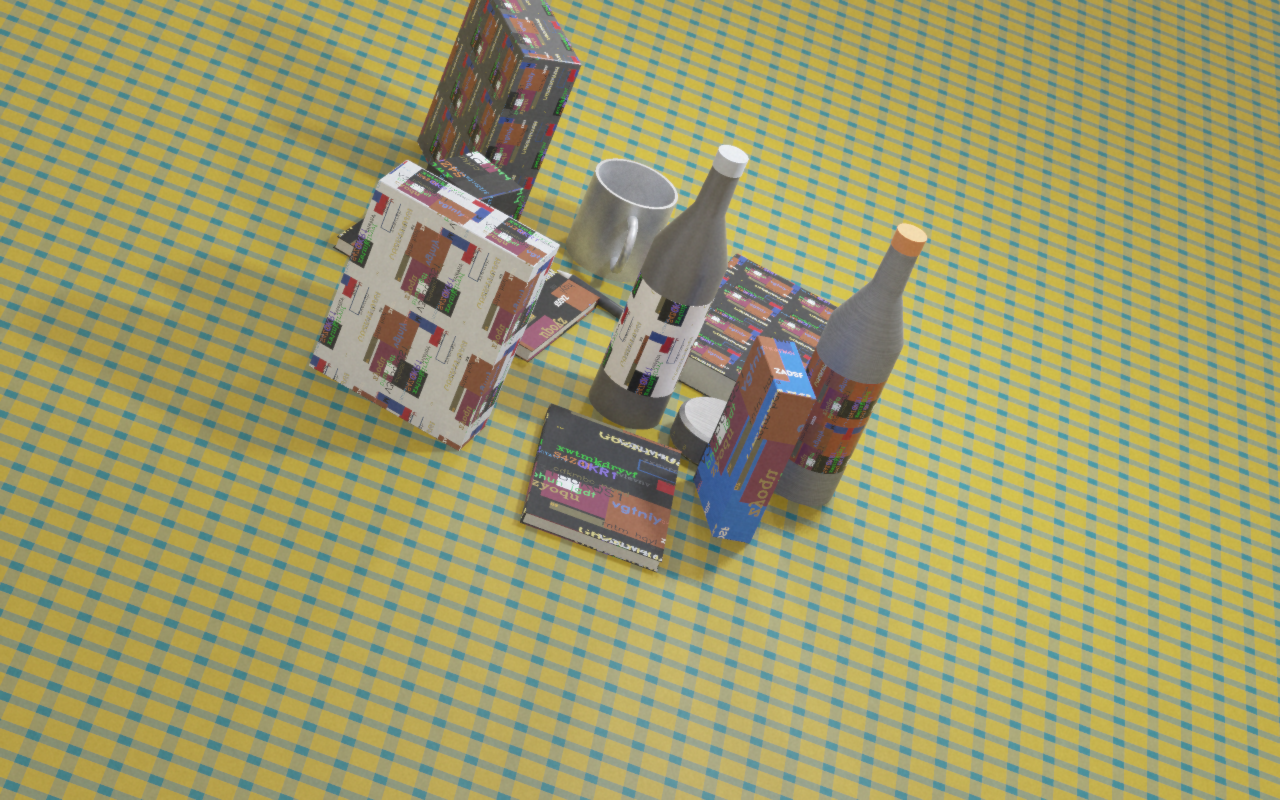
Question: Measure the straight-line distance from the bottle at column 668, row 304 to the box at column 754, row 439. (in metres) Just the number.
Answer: 0.17

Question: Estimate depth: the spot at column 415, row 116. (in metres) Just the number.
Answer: 4.21

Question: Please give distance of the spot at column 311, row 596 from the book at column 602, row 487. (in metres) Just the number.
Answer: 0.39

